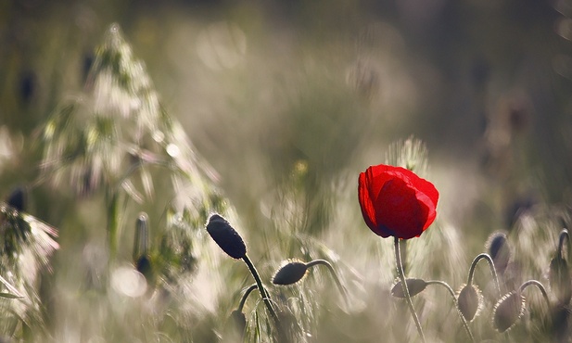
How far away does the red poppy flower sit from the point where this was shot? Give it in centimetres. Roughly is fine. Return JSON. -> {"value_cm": 53}
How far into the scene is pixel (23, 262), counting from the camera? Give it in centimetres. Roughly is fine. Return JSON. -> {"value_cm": 57}
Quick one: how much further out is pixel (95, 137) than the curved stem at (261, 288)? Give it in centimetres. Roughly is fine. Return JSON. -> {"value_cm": 16}
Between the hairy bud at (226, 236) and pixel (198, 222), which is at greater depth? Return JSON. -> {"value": "pixel (198, 222)"}
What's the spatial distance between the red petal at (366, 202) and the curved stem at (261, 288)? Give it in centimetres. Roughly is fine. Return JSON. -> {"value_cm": 6}
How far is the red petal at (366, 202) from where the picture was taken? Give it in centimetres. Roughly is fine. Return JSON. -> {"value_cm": 54}
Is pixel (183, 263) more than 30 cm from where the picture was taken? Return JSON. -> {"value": true}
